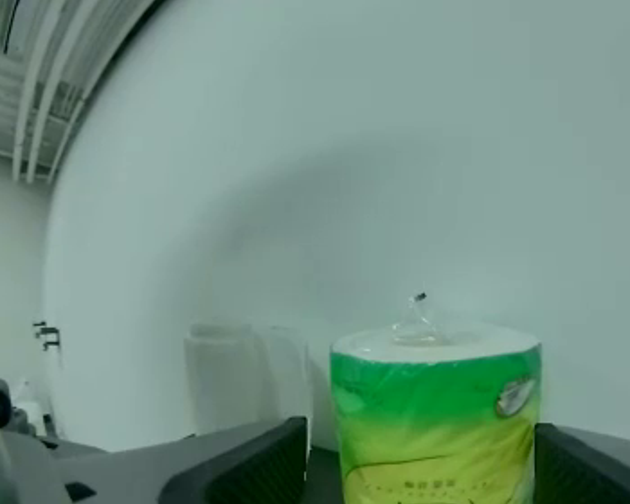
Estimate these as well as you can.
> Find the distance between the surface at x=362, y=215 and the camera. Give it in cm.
19.5 cm
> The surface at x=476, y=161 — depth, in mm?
151 mm
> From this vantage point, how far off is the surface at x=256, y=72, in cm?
30.7 cm
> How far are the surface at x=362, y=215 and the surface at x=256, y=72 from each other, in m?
0.238 m
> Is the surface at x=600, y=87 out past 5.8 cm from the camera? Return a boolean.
True
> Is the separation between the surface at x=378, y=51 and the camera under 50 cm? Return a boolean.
True
